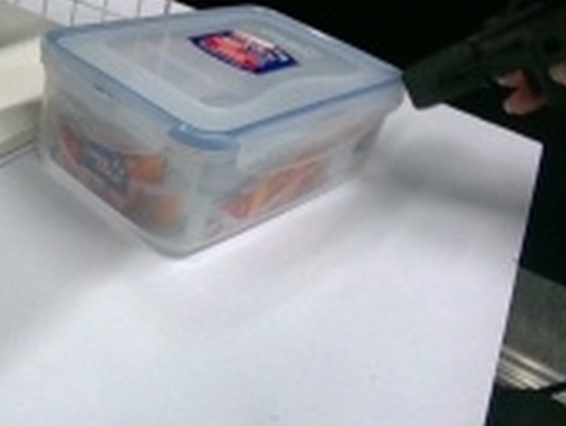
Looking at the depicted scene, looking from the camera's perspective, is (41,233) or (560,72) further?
(560,72)

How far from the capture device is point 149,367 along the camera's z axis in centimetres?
27.6

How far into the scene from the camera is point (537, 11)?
410 millimetres

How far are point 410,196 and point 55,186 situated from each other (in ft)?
0.714

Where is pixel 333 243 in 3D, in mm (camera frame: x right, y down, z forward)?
(24, 15, 391)

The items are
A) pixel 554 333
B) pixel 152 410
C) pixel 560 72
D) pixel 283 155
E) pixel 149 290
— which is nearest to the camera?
pixel 152 410

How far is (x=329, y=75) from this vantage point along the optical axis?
394mm

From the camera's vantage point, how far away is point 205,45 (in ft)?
1.258

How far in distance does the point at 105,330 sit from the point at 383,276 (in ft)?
0.498

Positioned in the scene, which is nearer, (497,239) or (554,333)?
(497,239)

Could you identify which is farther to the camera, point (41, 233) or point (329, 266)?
point (329, 266)

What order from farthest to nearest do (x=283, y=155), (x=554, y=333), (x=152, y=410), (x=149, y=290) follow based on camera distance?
(x=554, y=333) → (x=283, y=155) → (x=149, y=290) → (x=152, y=410)

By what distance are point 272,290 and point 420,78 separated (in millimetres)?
159

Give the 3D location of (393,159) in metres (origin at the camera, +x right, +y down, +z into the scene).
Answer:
(0.071, -0.037, 0.503)

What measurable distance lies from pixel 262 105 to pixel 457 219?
0.169m

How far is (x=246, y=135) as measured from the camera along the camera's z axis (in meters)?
0.309

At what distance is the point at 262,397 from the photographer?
0.927 feet

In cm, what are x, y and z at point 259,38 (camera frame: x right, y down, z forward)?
(-1.4, -10.1, 41.6)

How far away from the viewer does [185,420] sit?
0.261m

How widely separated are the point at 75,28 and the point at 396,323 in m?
0.211

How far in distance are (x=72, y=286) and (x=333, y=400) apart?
4.49 inches

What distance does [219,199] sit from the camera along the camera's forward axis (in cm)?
32.5

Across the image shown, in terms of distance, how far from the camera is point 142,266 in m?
0.326
